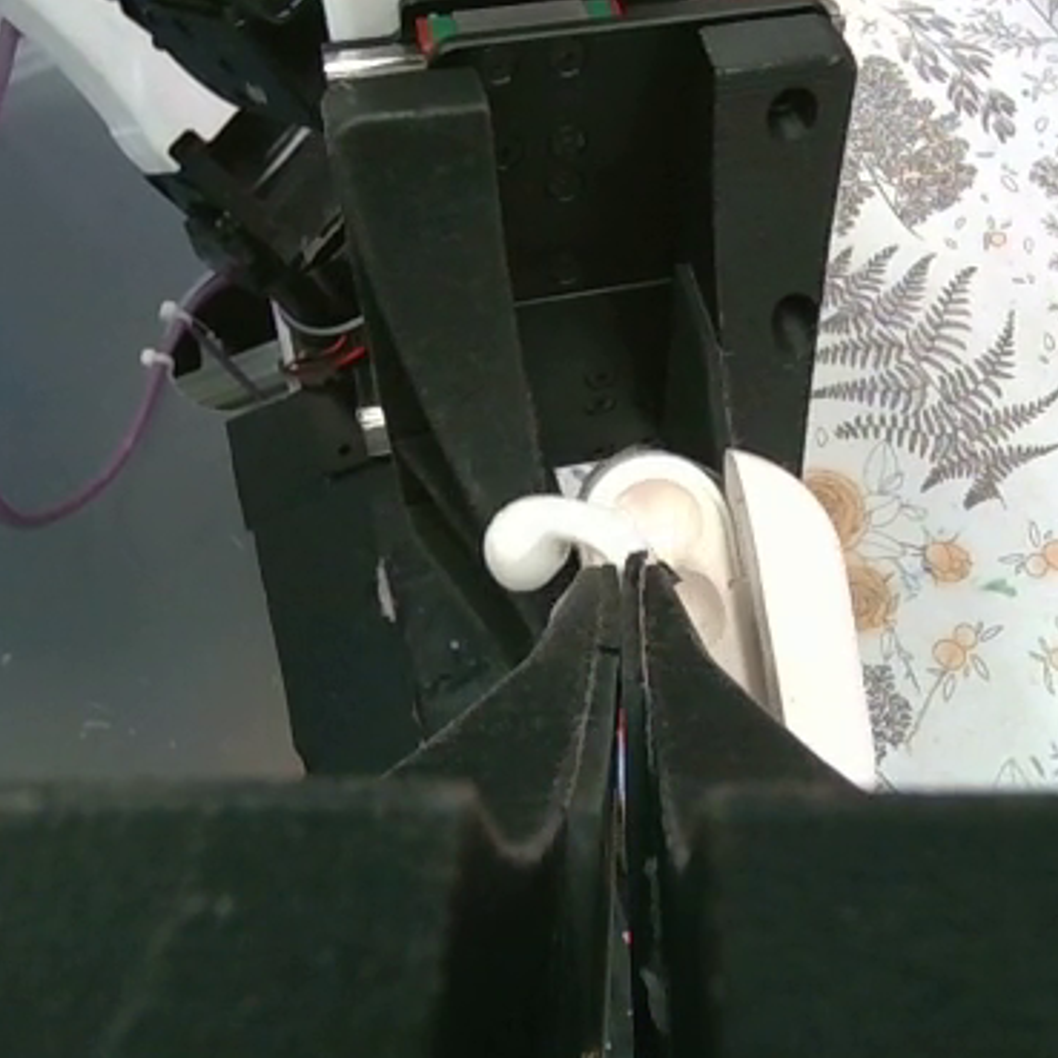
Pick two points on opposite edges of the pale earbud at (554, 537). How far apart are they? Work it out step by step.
Actual size ≈ 2.2 cm
Opposite edges: (485, 557), (625, 517)
Size in the image = √((625 − 485)² + (557 − 517)²) = 146 px
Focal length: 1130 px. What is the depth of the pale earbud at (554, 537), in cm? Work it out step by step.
Depth = focal length × actual size / size in the image = 1130 × 2.2 / 146 = 17.0 cm
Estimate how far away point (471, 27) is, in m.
0.158
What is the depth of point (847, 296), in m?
0.525
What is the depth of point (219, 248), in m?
0.469
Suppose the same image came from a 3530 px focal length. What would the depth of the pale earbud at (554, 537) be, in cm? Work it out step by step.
Depth = focal length × actual size / size in the image = 3530 × 2.2 / 146 = 53.2 cm
